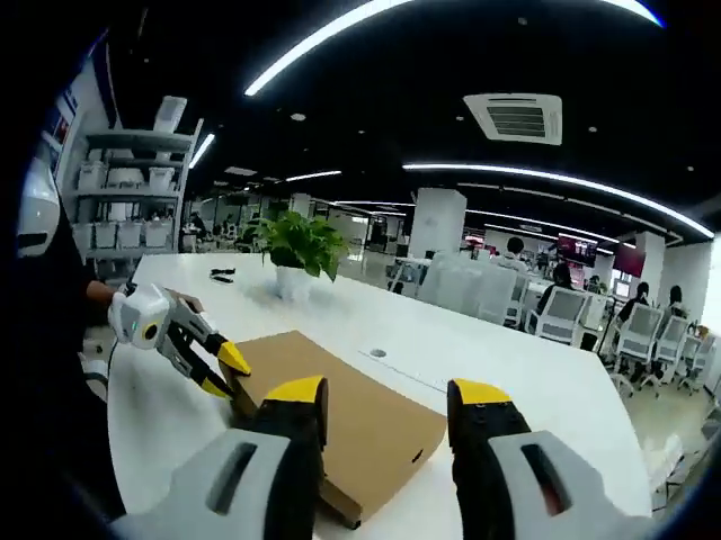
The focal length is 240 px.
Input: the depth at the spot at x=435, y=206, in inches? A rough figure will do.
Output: 211 inches.
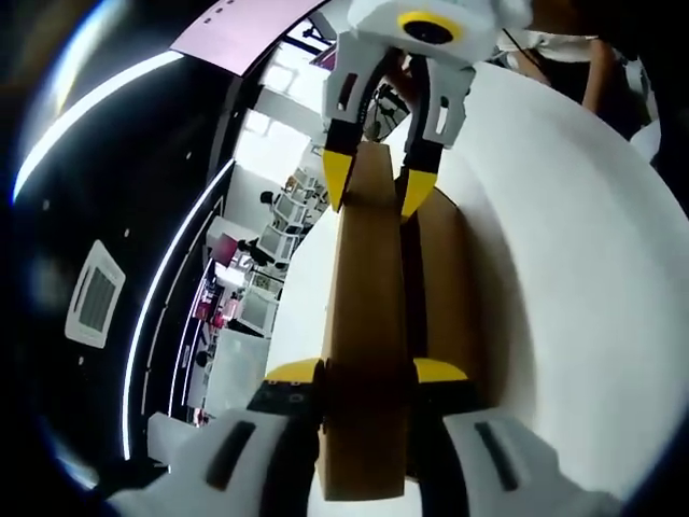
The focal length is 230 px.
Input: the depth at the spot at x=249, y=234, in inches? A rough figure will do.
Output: 181 inches.
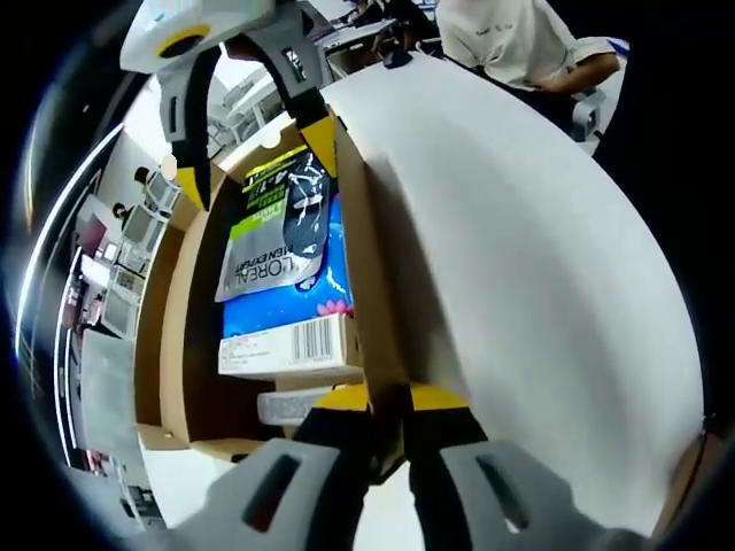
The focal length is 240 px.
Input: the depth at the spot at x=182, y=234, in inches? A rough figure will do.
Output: 11 inches.
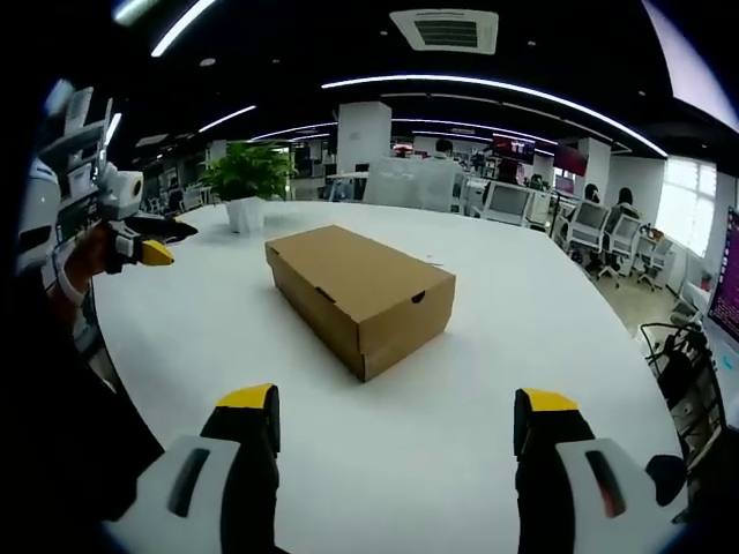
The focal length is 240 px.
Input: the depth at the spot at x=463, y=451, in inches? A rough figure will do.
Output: 7 inches.
